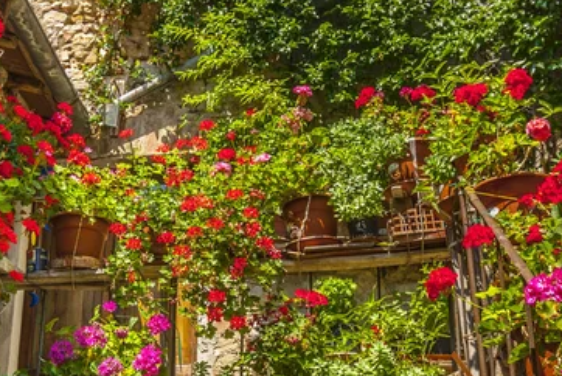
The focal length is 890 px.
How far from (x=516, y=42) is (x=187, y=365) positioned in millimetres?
3591

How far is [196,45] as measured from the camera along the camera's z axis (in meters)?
7.84

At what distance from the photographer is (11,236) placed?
4954mm

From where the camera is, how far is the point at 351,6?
7770mm

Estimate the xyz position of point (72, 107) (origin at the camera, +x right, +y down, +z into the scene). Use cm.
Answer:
(-169, -65, 722)

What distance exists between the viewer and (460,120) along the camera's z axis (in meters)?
5.92

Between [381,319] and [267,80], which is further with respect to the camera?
[267,80]

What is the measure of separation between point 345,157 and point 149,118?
2.07 m

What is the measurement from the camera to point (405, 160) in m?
6.85

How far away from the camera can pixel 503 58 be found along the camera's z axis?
726 centimetres

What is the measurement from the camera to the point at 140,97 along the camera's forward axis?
26.2 feet

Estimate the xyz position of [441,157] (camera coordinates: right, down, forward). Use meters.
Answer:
(1.03, -0.19, 5.81)

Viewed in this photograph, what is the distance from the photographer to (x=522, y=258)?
164 inches

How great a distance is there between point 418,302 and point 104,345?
2.08 m

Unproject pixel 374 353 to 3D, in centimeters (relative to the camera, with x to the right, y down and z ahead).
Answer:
(56, 98, 529)

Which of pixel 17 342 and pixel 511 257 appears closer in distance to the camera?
pixel 511 257

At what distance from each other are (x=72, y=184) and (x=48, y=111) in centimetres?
120

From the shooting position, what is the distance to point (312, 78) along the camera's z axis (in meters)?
7.47

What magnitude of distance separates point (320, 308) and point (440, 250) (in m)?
0.96

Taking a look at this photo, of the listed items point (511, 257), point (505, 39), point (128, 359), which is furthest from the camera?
point (505, 39)

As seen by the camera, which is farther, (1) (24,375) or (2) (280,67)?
(2) (280,67)

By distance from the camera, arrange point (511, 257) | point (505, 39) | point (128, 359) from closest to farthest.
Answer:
1. point (511, 257)
2. point (128, 359)
3. point (505, 39)

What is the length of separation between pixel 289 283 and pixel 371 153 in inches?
46.0
